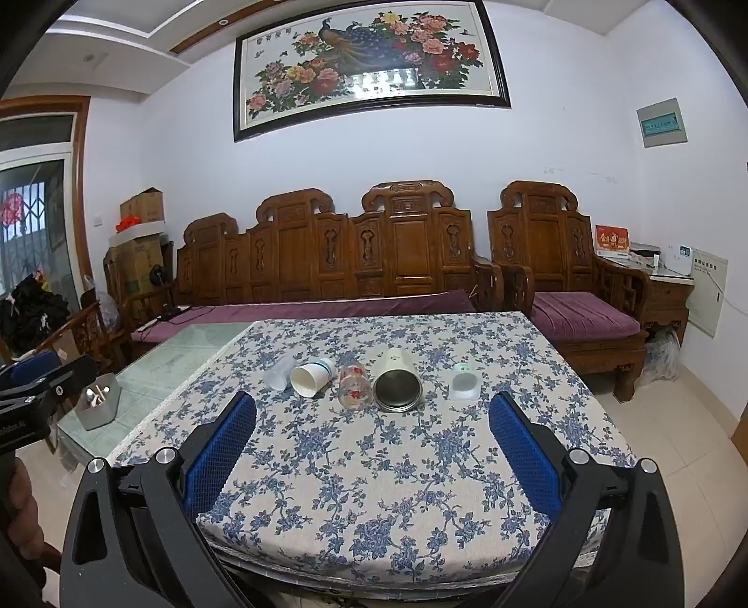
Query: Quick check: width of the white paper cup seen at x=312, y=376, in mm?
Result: 62 millimeters
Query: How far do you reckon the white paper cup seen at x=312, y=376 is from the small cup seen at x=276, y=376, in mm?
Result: 103 millimeters
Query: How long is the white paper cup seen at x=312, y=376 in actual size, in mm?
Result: 103 millimeters
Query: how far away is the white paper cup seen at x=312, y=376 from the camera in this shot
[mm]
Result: 566 millimeters
